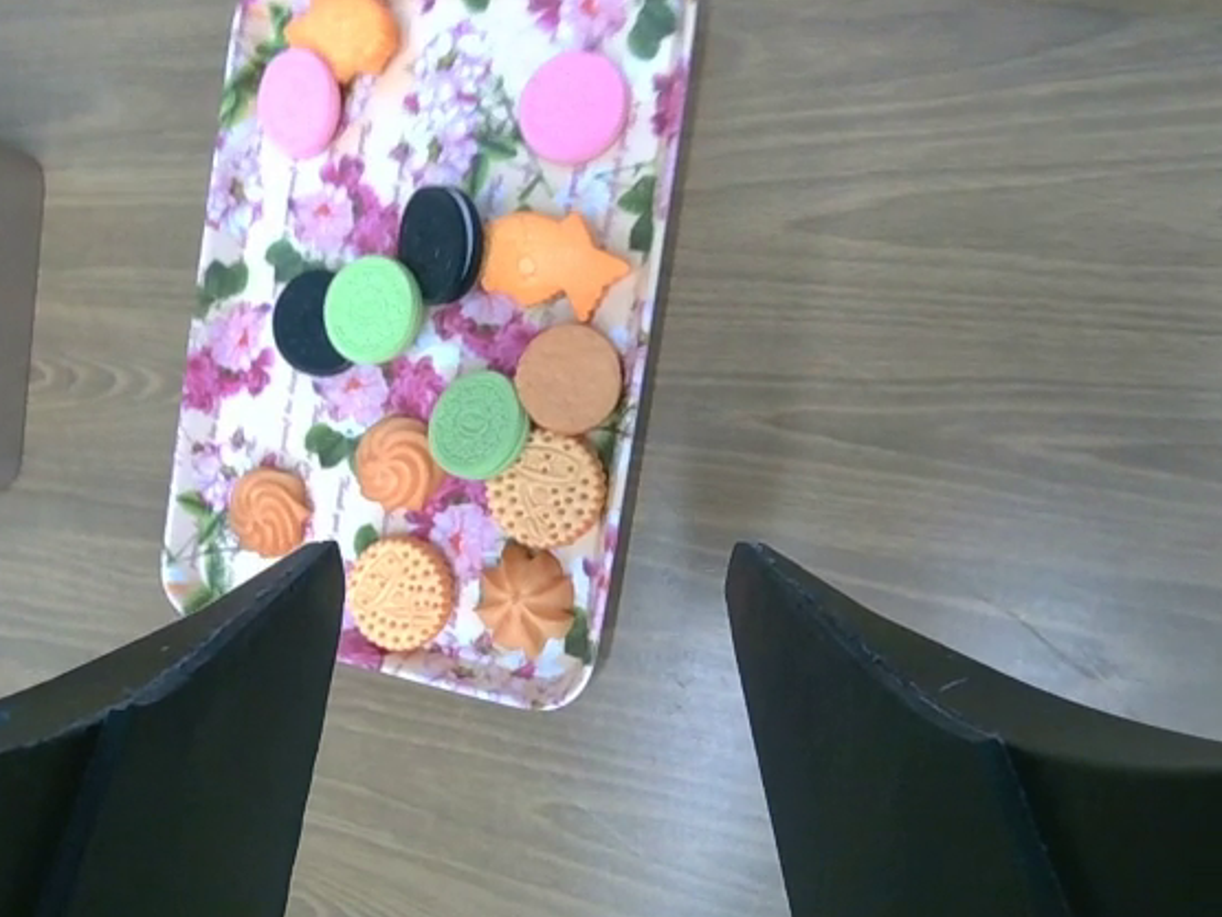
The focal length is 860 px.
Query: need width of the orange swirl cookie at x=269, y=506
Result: I'd say 36 mm.
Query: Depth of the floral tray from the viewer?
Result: Close to 370 mm.
